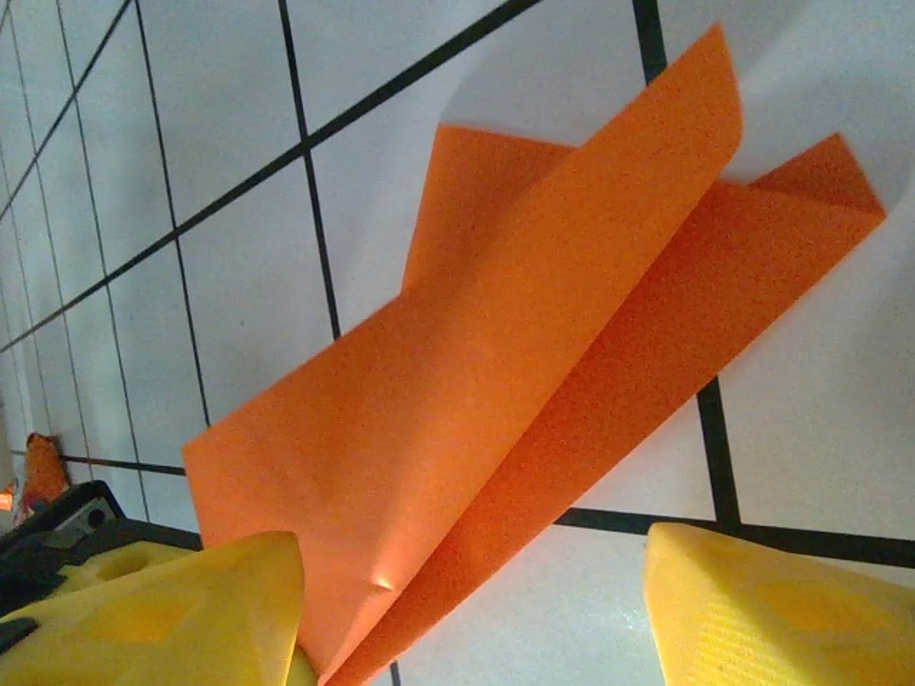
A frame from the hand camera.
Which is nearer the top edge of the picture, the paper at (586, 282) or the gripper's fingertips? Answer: the paper at (586, 282)
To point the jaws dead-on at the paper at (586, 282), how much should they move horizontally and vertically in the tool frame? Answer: 2.0 cm to the right, then 4.0 cm up
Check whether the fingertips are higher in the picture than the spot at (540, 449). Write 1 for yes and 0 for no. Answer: 0
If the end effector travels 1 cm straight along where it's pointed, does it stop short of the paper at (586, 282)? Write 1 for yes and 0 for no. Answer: 1
